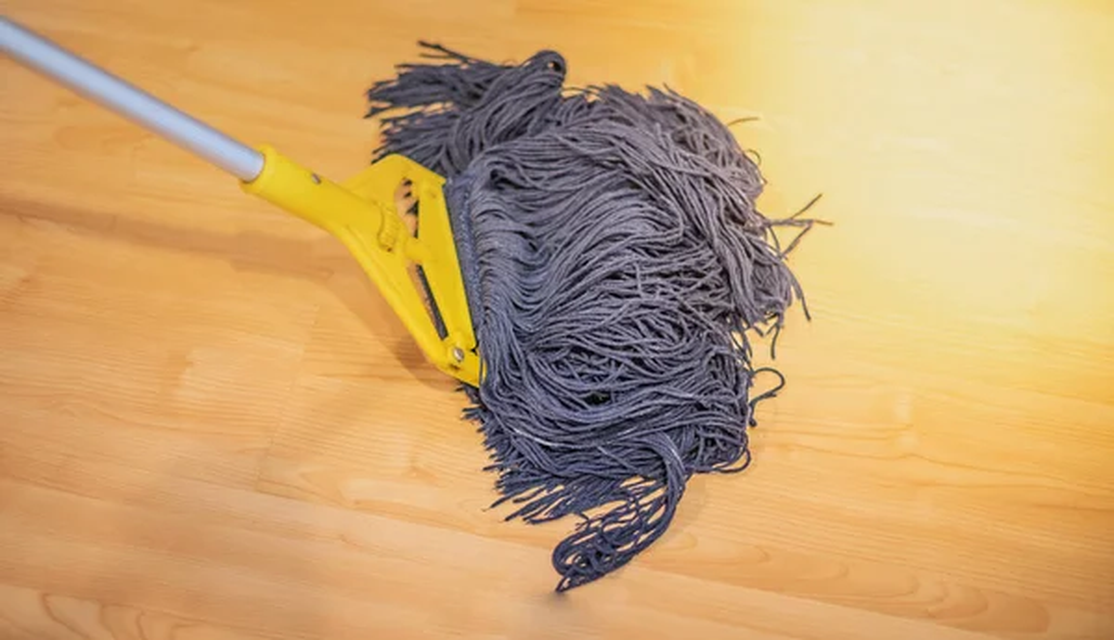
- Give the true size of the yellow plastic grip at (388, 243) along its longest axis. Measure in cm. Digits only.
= 20.5
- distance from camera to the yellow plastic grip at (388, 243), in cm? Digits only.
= 103.2
